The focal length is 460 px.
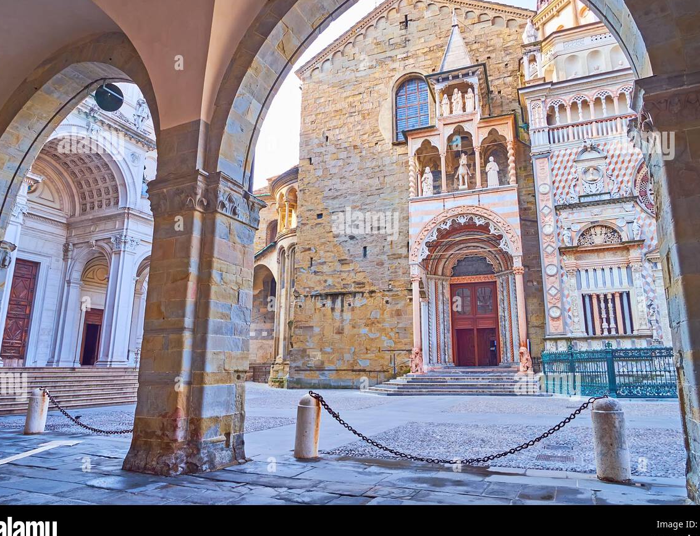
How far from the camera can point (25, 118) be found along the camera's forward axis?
739 centimetres

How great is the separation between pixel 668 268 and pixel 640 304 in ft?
38.4

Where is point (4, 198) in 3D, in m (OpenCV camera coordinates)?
(-5.64, -1.15, 7.68)

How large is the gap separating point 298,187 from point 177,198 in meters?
15.8

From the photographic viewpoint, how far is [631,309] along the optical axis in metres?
13.6

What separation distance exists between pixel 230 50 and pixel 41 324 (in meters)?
15.5

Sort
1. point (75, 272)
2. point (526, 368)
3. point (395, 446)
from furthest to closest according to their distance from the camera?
point (75, 272), point (526, 368), point (395, 446)

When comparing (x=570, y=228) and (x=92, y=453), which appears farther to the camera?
(x=570, y=228)

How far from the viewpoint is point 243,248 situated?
5443 millimetres

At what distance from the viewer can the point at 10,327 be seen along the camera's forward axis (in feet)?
52.4

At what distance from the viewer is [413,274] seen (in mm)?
16698

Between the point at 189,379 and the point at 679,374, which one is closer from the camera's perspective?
the point at 679,374

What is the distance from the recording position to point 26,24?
6581mm

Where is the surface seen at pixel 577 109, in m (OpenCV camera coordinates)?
(7.84, -5.45, 15.41)

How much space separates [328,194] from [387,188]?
265cm

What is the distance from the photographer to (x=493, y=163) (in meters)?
16.6

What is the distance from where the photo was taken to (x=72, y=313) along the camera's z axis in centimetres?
1752

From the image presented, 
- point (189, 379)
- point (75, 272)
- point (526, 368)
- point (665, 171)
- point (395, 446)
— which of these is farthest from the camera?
point (75, 272)

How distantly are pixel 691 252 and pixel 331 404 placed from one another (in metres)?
9.65

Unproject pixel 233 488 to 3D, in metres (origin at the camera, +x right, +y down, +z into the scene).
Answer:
(-0.95, 1.80, 3.87)

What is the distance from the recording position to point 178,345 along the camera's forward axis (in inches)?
187

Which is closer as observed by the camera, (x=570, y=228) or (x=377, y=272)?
(x=570, y=228)

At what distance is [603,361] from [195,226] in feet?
36.8
